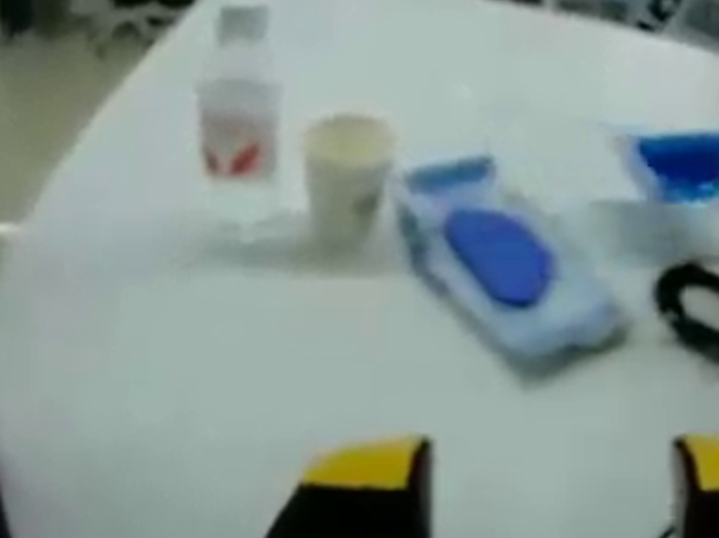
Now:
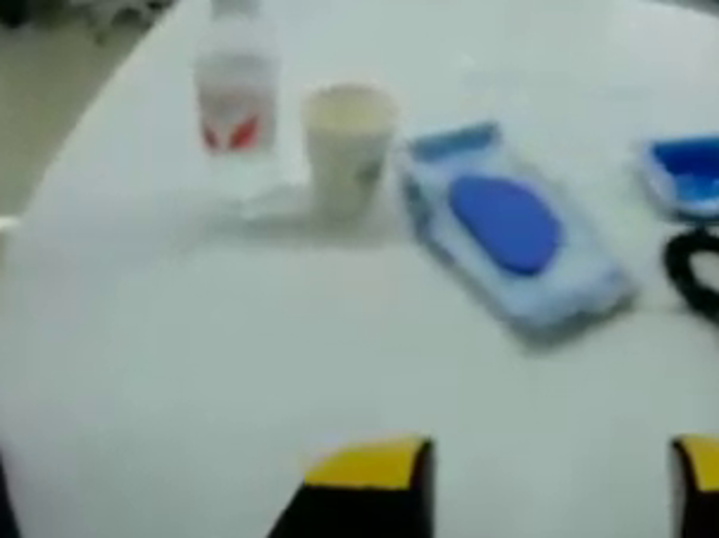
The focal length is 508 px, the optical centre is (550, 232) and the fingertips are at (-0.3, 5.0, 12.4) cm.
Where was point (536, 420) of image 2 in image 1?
[529, 446]
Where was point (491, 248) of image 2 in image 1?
[485, 280]
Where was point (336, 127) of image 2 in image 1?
[337, 158]
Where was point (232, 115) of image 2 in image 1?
[234, 141]
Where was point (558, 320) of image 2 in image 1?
[550, 352]
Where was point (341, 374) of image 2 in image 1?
[337, 397]
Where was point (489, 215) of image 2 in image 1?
[483, 248]
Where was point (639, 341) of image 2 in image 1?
[630, 373]
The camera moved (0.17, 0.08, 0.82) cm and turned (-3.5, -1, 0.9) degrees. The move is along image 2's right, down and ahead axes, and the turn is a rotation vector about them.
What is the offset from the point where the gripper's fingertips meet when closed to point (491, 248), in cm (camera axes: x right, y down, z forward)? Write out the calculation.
In image 1: (485, 280)
Lens distortion: small
Corrected for the turn = (485, 280) rotated by (3.5, 1, -0.9) degrees = (495, 250)
Disparity in x = 495 − 491 = 4 px, too small to triangulate
Depth ≈ 35.6 cm
Right of the camera = (x − centre x) × depth ÷ focal length = (491 − 550) × 35.6 ÷ 508 = -4.1 cm
Down from the camera = (y − centre y) × depth ÷ focal length = (248 − 232) × 35.6 ÷ 508 = 1.1 cm
Offset = (right, down, depth) − fingertips = (-4.1, 1.1, 35.6) − (-0.3, 5.0, 12.4) = (-3.8, -3.9, 23.2) cm
Between the fingers? no
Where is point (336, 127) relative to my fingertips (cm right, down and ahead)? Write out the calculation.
In image 1: (337, 158)
Lens distortion: too large to triangulate
Depth ≈ 30.9 cm
Right of the camera ≈ -14.1 cm
Down from the camera ≈ -6.9 cm
Offset = (right, down, depth) − fingertips = (-14.1, -6.9, 30.9) − (-0.3, 5.0, 12.4) = (-13.8, -11.9, 18.5) cm
Between the fingers? no
